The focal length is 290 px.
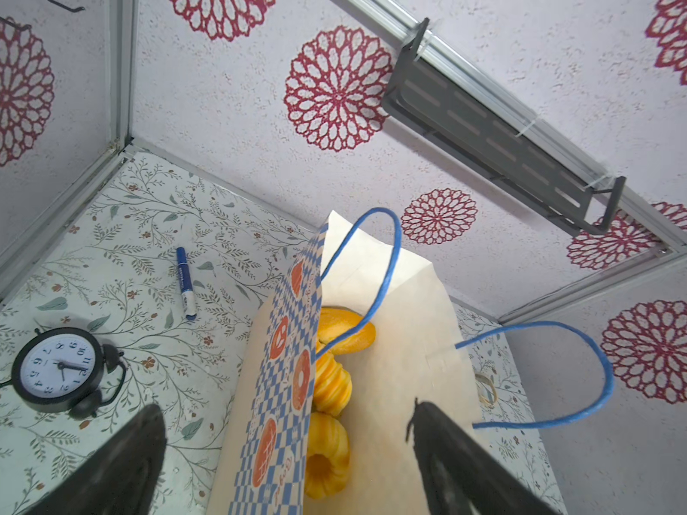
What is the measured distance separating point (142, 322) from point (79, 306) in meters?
0.086

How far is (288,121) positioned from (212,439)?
21.32 inches

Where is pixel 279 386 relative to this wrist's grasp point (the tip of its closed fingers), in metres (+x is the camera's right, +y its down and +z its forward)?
(-0.045, 0.066, 0.179)

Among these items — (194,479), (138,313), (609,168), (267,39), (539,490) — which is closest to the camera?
(194,479)

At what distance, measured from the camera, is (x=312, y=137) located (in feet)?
1.978

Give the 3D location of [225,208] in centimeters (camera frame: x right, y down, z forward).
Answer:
(-26.4, -10.1, 60.2)

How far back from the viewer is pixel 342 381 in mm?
408

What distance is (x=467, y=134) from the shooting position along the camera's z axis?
0.509 meters

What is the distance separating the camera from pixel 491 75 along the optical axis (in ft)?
1.701

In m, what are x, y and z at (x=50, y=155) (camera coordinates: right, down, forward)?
(-0.480, -0.159, 0.395)

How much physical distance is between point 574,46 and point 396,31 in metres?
0.271

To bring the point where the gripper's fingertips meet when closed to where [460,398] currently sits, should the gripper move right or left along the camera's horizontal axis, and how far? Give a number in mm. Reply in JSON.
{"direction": "right", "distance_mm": 131}

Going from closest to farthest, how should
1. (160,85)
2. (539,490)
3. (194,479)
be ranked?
(194,479) < (160,85) < (539,490)

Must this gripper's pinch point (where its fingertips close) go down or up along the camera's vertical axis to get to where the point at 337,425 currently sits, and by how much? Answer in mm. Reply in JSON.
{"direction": "down", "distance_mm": 163}

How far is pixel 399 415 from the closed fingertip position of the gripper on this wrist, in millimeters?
307

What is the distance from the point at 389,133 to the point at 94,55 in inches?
21.31

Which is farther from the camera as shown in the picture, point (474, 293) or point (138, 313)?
point (474, 293)

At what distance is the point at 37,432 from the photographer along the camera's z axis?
10.80 inches

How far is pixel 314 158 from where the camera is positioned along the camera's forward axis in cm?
63.7

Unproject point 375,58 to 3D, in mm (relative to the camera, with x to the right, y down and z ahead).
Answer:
(50, -317, 503)

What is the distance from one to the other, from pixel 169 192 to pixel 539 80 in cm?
68.2

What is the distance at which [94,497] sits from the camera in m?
0.054

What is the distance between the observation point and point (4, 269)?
0.348m

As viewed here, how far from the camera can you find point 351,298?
446mm

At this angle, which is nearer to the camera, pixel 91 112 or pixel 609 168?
pixel 91 112

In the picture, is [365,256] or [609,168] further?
[609,168]

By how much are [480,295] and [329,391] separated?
2.381 ft
